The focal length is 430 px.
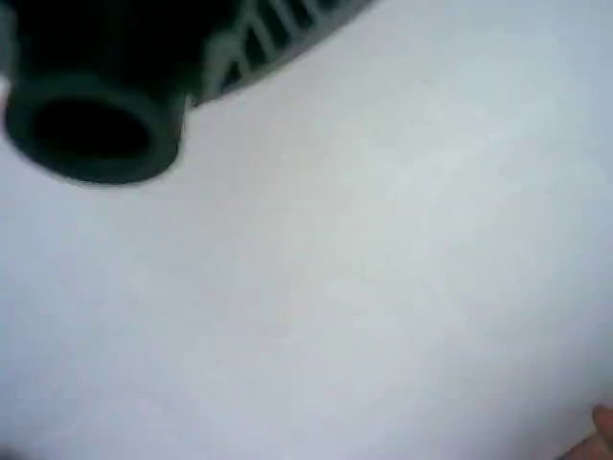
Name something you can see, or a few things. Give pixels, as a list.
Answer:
- black sleeve (97, 126)

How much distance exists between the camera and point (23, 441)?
0.192 metres
